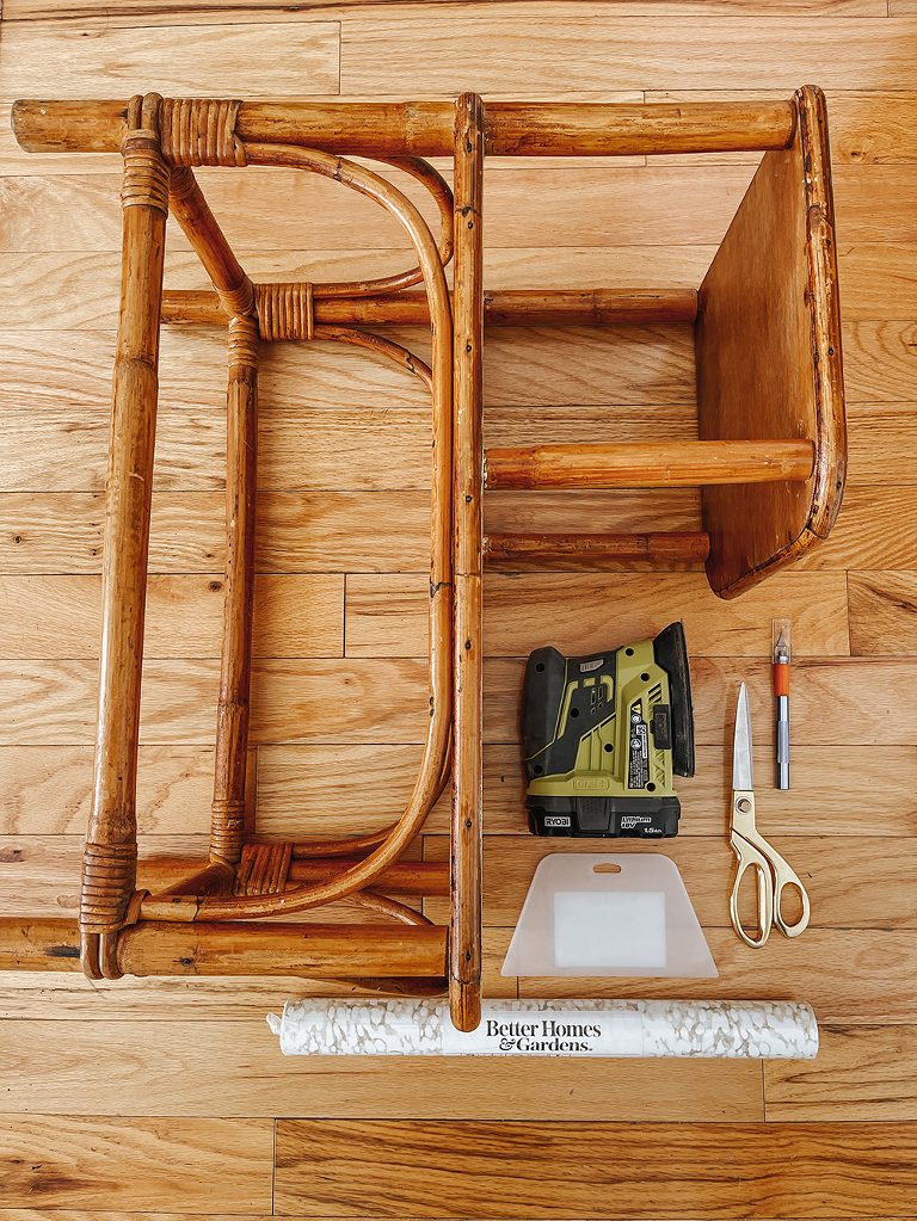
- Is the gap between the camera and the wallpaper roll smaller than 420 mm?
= No.
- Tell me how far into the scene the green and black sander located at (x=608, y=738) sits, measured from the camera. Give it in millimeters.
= 835
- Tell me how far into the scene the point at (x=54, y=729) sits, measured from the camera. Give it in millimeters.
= 912
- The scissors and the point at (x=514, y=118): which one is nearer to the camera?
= point at (x=514, y=118)
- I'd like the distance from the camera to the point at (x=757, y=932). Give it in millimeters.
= 877
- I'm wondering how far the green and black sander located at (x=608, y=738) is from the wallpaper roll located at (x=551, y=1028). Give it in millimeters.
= 254
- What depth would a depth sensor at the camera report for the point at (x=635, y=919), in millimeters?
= 870
